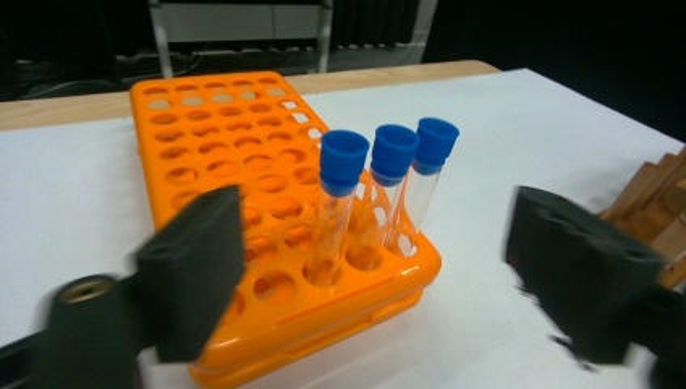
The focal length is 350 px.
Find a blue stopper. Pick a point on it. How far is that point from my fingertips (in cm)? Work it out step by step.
Where the fingertips would meet: at (373, 218), depth ≈ 11.4 cm
Blue stopper: at (437, 133), depth ≈ 13.5 cm
Ahead = object depth - fingertip depth = 13.5 - 11.4 = 2.1 cm
Right of the fingertips ≈ 2.7 cm
Down from the fingertips ≈ -3.1 cm
Straight-line distance = sqrt(ahead^2 + right^2 + down^2) = sqrt(2.1^2 + 2.7^2 + (-3.1)^2) = 4.6 cm
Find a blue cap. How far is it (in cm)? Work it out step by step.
Pixel: (343, 143)
Opposite edges: (338, 196), (346, 130)
Size in the image = sqrt((346 - 338)^2 + (196 - 130)^2) = 66 px
Actual size ≈ 2.3 cm
Depth = focal length * actual size / size in the image = 350 * 2.3 / 66 = 12.2 cm
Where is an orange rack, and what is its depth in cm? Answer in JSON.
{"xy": [230, 130], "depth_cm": 25.1}
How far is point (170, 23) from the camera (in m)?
1.435
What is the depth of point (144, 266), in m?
0.062
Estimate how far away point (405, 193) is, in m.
0.155
